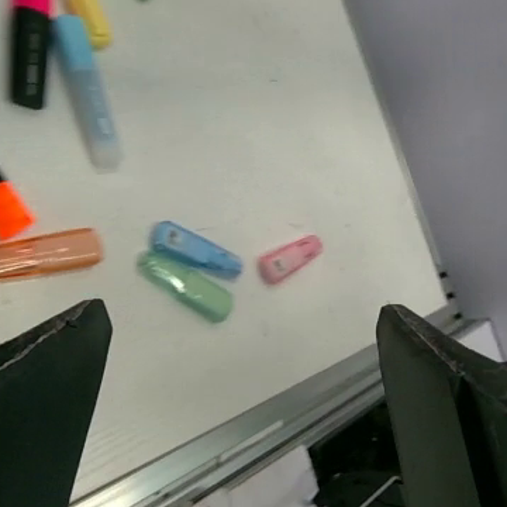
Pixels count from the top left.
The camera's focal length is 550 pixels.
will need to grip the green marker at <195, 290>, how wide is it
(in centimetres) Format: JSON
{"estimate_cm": 2.7}
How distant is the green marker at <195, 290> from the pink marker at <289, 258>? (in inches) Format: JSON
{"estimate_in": 4.5}
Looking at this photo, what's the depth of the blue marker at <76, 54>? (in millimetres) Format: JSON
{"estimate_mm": 417}
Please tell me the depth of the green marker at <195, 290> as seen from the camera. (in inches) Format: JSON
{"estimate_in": 17.2}
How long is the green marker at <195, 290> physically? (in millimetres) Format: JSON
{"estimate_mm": 85}
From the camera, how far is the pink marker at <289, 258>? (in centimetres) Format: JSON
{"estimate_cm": 51.6}
